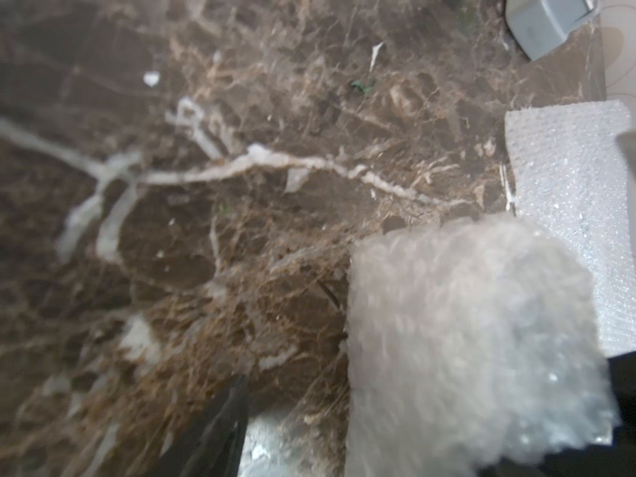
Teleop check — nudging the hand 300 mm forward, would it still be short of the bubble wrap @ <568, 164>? no
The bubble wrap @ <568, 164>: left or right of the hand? right
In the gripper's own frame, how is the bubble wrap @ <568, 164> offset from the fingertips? right: 223 mm, up: 31 mm, forward: 197 mm
